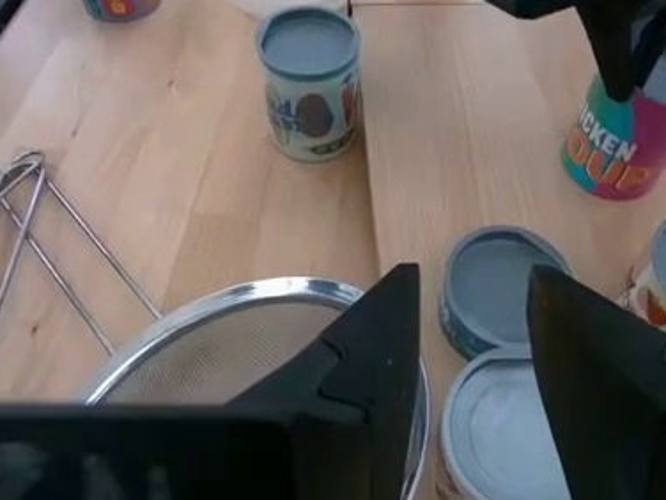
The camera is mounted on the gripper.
Robot, how far forward along the tool axis is the strainer seen at (211, 348) from your fingertips? Use cm. Reply in plain English. Ignoring sideways offset, the strainer seen at (211, 348) is ahead of the fingertips along the approach axis by 16.2 cm.
Aligning with the strainer seen at (211, 348). Lateral correction? Vertical correction? Use cm. Reply in plain English. To face the strainer seen at (211, 348) head-on, the hand should translate 12.1 cm to the left and 12.2 cm down.
